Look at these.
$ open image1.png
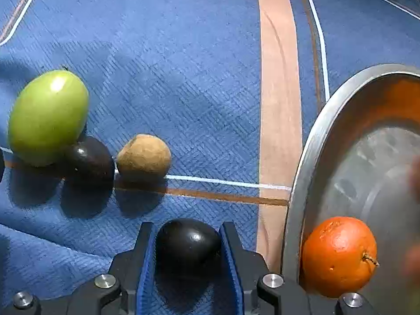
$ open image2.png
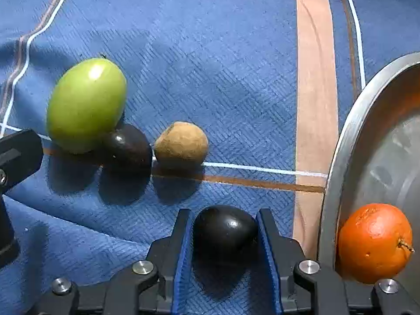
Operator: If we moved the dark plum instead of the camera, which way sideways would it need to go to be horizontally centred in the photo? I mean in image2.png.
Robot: right
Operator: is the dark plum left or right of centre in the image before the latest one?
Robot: left
